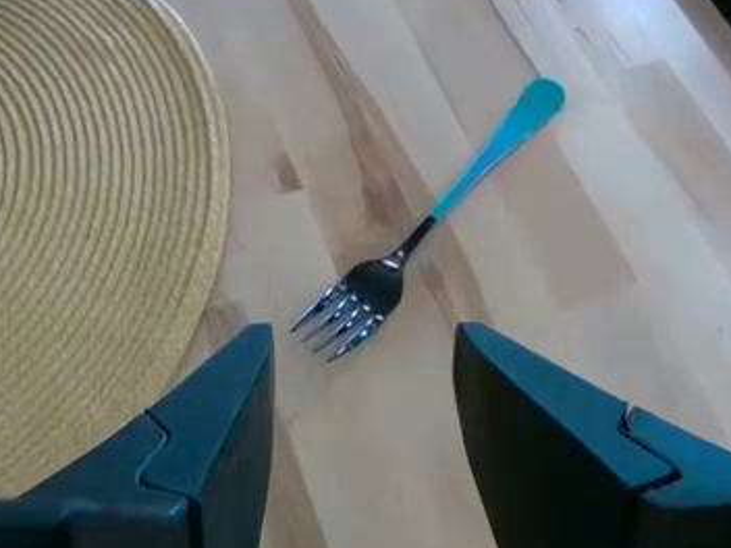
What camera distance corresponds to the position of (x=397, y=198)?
0.322m

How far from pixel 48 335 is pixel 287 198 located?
12.0 cm

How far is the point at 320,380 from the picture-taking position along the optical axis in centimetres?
28.3

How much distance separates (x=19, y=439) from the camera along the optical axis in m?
0.255

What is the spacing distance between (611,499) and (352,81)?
304mm

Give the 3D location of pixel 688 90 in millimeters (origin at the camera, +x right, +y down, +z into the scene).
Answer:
(174, -100, 374)

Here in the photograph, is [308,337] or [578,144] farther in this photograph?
[578,144]

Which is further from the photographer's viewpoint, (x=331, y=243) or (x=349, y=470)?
(x=331, y=243)

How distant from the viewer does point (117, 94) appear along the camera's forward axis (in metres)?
0.317

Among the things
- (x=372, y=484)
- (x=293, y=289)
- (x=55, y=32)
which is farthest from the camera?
(x=55, y=32)

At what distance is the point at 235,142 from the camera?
0.319 metres

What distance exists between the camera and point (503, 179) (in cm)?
33.5

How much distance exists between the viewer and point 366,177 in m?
0.323

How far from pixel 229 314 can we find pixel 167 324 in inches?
1.04

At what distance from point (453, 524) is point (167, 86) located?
236mm

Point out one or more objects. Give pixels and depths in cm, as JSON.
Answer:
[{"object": "blue-handled fork", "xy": [478, 167], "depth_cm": 33.4}]

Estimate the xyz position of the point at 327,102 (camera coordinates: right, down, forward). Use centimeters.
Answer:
(-2.0, -8.6, 33.6)

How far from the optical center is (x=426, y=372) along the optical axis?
29.2 cm
